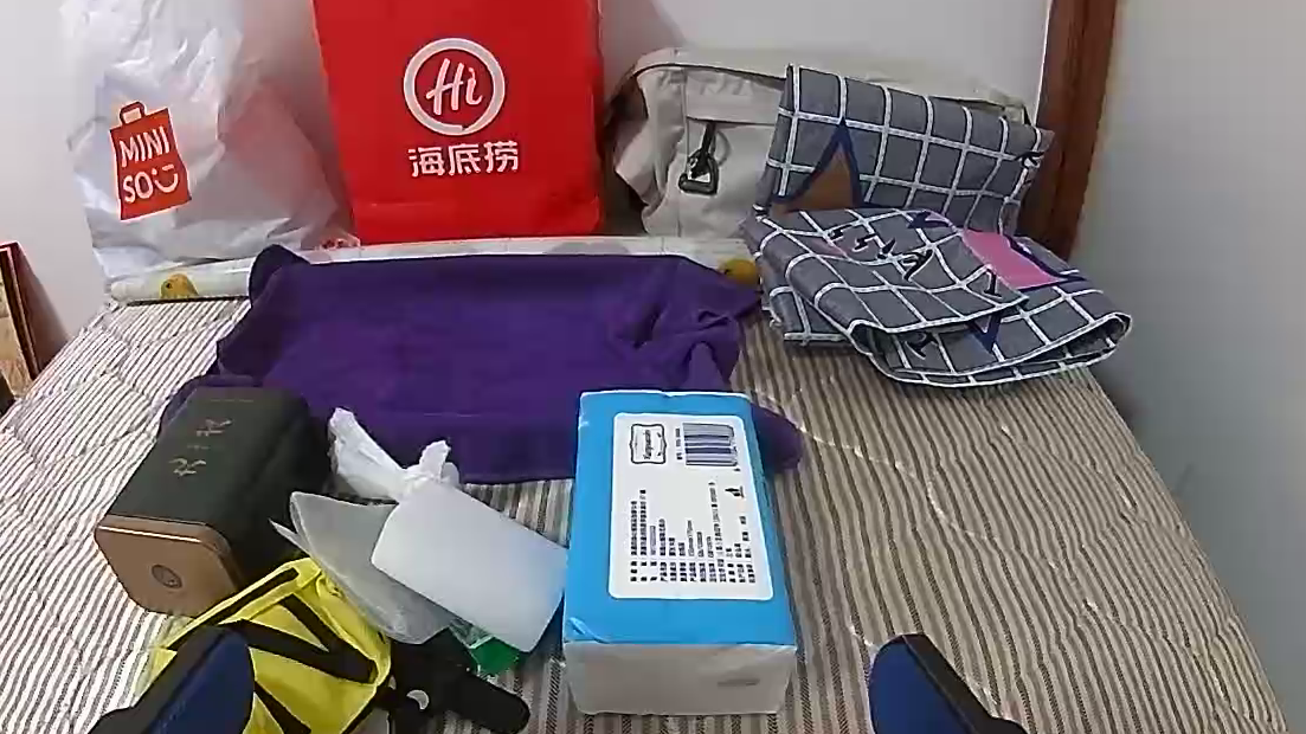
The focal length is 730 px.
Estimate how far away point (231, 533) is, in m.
0.316
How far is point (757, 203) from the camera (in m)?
0.573
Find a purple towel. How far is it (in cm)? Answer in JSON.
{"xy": [476, 343], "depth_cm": 52.6}
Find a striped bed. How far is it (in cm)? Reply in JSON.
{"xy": [962, 521], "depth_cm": 37.4}
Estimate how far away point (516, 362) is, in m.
0.504
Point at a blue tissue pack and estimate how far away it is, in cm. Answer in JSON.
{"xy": [671, 515], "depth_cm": 30.8}
